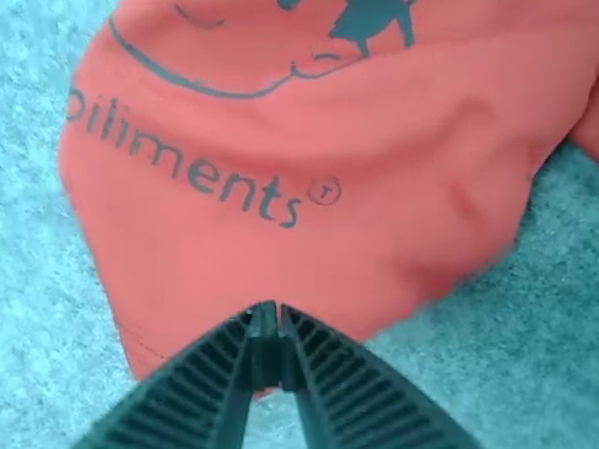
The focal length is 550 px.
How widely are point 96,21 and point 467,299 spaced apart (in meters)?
0.18

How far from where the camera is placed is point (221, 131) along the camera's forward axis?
0.621 feet

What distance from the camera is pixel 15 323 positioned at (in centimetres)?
22.3

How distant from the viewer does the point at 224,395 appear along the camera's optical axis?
0.10 meters

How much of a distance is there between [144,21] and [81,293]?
0.349ft

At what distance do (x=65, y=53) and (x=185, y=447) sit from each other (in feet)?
0.62

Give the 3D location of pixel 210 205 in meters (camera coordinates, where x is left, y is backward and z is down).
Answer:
(0.031, -0.196, -0.007)

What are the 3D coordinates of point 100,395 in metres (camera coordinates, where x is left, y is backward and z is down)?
(0.077, -0.216, 0.066)

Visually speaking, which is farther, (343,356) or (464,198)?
(464,198)

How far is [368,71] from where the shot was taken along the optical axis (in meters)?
0.18

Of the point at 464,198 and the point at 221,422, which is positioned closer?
the point at 221,422

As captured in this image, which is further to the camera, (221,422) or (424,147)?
(424,147)

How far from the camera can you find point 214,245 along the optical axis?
19.6 cm

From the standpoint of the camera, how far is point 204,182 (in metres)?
0.20

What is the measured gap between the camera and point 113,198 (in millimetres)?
198

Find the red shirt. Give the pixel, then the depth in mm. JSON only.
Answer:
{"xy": [350, 149], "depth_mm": 180}

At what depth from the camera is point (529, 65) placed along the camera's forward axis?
0.529 ft
